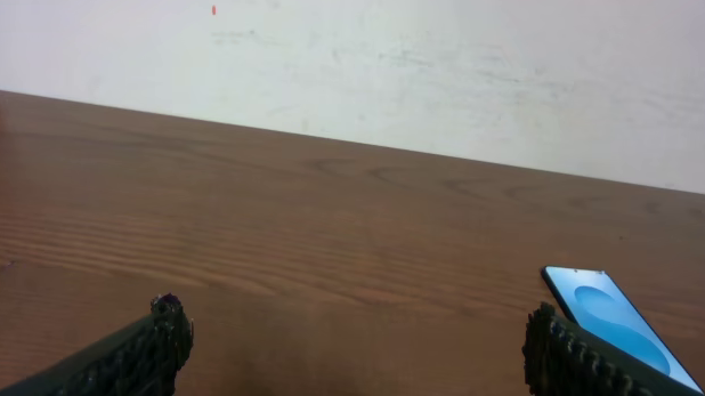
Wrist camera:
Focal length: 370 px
Operator: What depth would a depth sensor at the camera report for the pale wall at (388, 75)? Answer in centimeters. Roughly is fine. Say it as you would aloud.
Robot: Fifty-seven centimetres.
Operator: Of the point at (130, 385) and the point at (2, 86), which lies nearer to the camera?
Robot: The point at (130, 385).
Operator: From the camera's point of view, is the point at (445, 53) more than 100 centimetres away? True or false?
Robot: False.
